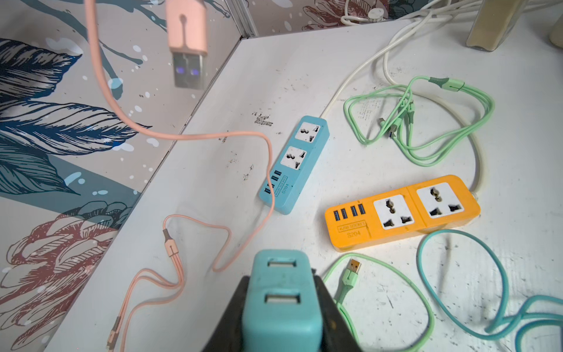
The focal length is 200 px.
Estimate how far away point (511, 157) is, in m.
0.24
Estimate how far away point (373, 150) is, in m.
0.31
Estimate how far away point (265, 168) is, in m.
0.36
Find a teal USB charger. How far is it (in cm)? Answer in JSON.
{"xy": [282, 317], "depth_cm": 6.1}
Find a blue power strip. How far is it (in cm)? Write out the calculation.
Pixel: (292, 169)
Edge pixels: (275, 203), (318, 118)
Apparent size = √((318 − 275)² + (203 − 118)²) = 95 px
Actual size ≈ 15.3 cm
Distance = focal length × actual size / apparent size = 200 × 15.3 / 95 = 32.2 cm
